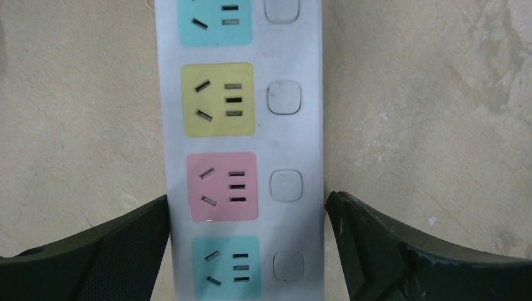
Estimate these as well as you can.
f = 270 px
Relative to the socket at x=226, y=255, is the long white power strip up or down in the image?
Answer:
up
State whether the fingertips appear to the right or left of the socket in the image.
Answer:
right
